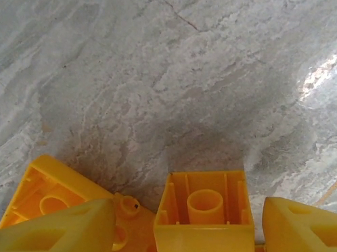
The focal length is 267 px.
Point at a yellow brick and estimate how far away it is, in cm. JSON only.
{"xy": [204, 210], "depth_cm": 8.9}
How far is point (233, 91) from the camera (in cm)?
9.7
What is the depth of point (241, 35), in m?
0.090
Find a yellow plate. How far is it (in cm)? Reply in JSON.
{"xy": [45, 197], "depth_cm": 9.9}
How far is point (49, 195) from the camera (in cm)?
9.8
